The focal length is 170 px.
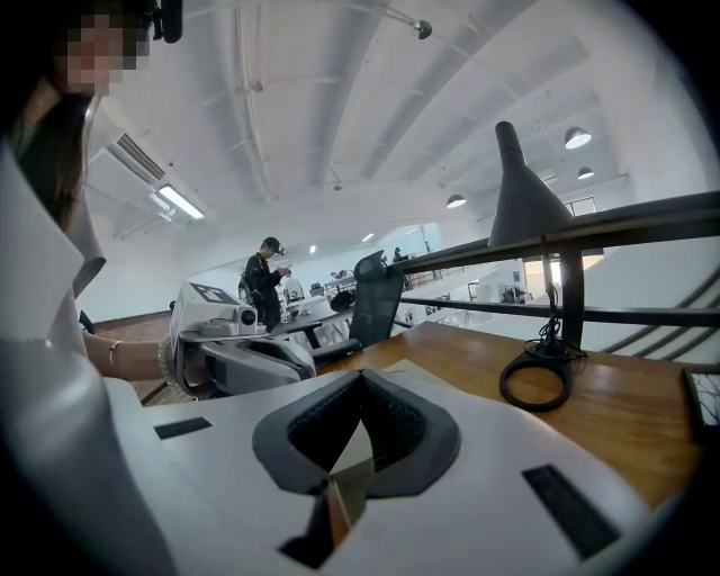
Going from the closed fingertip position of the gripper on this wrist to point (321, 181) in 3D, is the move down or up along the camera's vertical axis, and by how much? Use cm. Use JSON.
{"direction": "up", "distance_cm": 269.3}

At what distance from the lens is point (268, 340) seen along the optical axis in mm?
172

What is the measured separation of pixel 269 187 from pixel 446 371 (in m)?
4.290

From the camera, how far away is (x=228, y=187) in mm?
2731

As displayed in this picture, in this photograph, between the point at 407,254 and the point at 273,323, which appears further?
the point at 407,254

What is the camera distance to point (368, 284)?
1127 mm

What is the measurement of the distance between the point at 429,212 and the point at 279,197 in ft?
13.783

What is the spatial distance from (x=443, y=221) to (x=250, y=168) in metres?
5.149

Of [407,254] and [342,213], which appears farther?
[407,254]

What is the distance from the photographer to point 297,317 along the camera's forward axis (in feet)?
5.517

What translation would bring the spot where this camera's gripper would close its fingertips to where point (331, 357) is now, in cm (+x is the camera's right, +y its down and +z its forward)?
(-9.8, 19.0, 47.0)

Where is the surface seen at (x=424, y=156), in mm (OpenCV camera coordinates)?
(1577, -3270, 3474)

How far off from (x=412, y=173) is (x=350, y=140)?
2.159 metres

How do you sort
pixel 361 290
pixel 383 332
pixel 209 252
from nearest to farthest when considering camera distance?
pixel 383 332
pixel 361 290
pixel 209 252

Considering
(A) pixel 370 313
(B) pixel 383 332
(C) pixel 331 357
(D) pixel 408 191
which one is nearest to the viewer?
(C) pixel 331 357

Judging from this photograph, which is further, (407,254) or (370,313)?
(407,254)

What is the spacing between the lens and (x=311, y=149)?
8.969ft

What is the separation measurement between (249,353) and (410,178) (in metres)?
5.570

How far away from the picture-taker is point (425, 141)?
297.0 cm

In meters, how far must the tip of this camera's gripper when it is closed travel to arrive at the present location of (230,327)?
0.141

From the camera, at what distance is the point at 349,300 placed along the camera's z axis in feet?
5.001

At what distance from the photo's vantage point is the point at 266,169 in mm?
2561

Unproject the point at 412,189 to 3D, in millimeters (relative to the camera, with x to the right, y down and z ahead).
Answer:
(1506, -2917, 4501)

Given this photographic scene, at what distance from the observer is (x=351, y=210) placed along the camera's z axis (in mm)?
4328

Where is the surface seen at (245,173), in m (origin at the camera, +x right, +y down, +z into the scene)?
(-2.271, -2.268, 2.613)

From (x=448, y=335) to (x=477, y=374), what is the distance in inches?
9.06

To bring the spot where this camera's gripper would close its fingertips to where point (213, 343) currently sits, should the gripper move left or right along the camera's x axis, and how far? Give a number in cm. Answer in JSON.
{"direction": "left", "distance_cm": 12.7}
